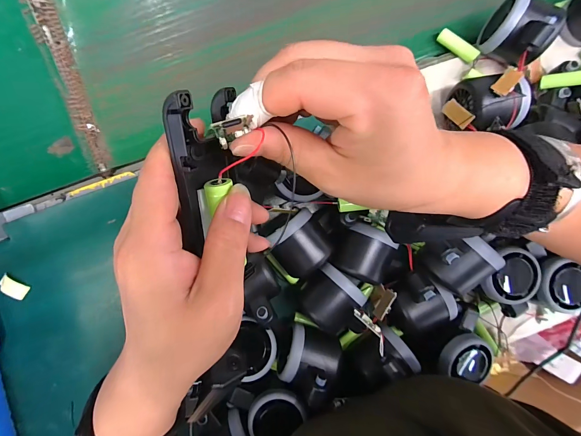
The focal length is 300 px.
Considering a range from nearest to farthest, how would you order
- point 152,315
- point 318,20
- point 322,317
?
point 152,315, point 322,317, point 318,20

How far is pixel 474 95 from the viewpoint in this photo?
0.317m

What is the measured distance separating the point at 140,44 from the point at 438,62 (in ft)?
1.139

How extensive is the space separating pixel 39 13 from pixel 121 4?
0.299 feet

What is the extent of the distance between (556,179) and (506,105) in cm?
18.9

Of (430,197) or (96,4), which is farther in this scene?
(96,4)

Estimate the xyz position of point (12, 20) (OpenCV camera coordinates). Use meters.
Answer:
(-0.313, -0.221, 0.320)

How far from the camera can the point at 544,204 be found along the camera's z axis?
171 millimetres

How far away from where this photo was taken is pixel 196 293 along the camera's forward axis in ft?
0.412

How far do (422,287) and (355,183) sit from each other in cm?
20.0

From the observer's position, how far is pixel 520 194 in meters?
0.169

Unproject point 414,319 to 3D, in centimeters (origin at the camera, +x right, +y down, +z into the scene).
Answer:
(12.1, 10.1, 30.9)

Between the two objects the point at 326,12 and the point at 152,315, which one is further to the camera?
the point at 326,12

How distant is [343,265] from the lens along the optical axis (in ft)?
1.034

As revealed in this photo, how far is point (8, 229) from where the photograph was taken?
0.303 m

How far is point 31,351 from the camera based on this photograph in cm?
33.1

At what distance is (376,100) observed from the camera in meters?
0.110

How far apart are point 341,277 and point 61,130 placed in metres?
0.349

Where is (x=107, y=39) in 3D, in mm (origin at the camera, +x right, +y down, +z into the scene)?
(-207, -200, 329)

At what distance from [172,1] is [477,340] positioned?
49.5 centimetres

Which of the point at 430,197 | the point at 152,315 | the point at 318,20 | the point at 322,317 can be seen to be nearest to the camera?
the point at 152,315

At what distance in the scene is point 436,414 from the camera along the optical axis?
8.60 inches

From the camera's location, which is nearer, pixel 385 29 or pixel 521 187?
pixel 521 187
